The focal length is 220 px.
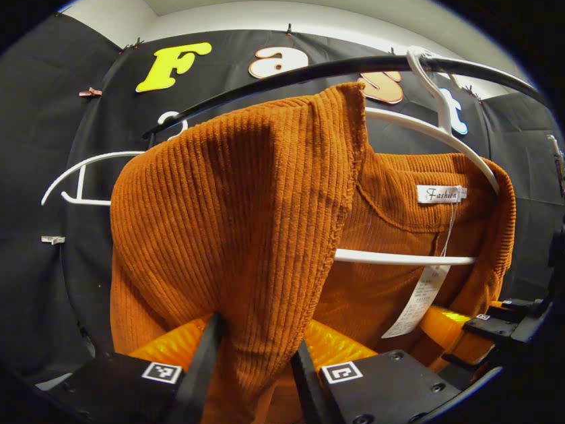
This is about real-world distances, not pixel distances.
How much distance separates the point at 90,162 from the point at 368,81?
0.909m

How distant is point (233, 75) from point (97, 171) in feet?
2.244

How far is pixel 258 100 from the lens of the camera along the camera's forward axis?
0.655 m

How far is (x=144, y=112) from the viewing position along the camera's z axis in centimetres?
62.4

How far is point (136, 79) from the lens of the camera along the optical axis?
2.028 ft

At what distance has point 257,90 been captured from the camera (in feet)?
0.656

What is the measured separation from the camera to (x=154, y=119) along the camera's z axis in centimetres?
62.9

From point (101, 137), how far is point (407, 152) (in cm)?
117.2

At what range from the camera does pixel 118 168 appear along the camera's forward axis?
0.607m

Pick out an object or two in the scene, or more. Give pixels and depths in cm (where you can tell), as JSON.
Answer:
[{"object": "black rail", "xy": [334, 67], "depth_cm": 14.2}, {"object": "white hanger", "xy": [428, 131]}]

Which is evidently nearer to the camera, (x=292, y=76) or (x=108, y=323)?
(x=292, y=76)

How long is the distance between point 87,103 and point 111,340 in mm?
1287

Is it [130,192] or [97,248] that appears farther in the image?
[97,248]

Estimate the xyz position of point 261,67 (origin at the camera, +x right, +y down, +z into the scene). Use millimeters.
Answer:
(-54, -635, 654)

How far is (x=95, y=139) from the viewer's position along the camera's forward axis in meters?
0.590

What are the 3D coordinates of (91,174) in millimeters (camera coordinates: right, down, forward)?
(-747, -181, 592)

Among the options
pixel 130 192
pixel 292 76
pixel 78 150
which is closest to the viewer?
pixel 130 192

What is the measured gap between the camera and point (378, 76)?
0.649 meters
